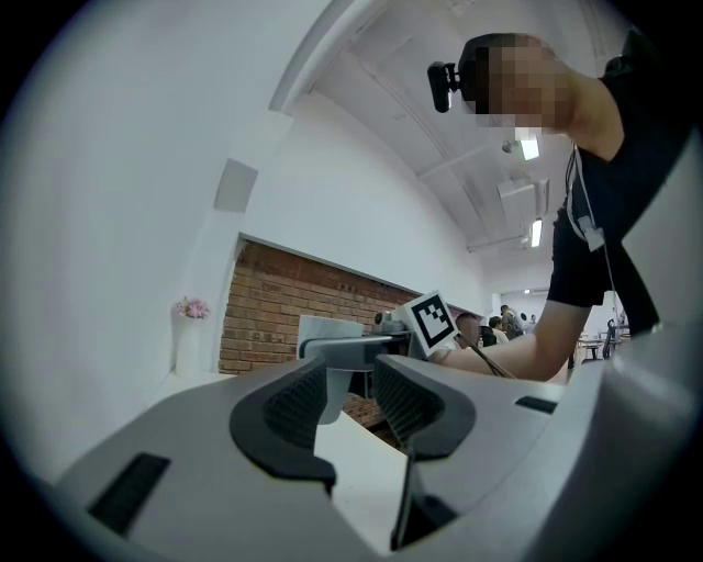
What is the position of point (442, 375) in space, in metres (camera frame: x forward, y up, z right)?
(0.074, -0.051, 0.048)

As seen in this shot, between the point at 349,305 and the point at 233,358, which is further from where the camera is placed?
the point at 349,305

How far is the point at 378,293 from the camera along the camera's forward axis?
1364 mm

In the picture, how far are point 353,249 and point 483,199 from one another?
2704 millimetres

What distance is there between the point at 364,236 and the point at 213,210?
90.1 cm

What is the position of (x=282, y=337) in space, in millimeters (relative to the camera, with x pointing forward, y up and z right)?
(863, -319, -380)

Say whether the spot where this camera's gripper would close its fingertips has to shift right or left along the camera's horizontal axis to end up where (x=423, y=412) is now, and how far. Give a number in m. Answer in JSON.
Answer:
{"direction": "right", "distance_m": 0.029}

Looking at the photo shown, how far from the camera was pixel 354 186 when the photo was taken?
3.728 feet

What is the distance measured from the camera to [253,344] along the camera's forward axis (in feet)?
2.500

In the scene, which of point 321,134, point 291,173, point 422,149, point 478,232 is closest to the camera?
point 291,173

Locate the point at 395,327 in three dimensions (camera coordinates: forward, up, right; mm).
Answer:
(191, -56, 54)

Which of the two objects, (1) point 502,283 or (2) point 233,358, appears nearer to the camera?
(2) point 233,358

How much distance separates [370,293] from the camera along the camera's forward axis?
1310 mm

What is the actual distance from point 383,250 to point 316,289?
60.3 centimetres

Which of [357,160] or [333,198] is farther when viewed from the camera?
[357,160]

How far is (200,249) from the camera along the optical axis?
20.43 inches

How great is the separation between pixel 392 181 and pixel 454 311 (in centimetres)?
210.5

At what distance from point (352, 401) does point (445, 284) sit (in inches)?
68.98

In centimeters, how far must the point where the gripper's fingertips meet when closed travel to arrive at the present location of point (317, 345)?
4.9

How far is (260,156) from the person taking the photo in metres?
0.549

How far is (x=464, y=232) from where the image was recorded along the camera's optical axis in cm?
289.7

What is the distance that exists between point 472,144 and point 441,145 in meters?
0.430

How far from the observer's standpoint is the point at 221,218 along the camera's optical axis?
22.58 inches

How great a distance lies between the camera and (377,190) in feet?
4.255

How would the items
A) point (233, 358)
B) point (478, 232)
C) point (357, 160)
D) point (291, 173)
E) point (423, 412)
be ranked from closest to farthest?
1. point (423, 412)
2. point (233, 358)
3. point (291, 173)
4. point (357, 160)
5. point (478, 232)

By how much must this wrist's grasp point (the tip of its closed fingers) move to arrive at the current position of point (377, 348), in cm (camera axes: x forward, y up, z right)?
(4.3, -1.2, 1.8)

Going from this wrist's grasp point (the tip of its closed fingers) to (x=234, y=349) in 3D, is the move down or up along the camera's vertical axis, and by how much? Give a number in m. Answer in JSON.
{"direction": "down", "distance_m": 0.295}
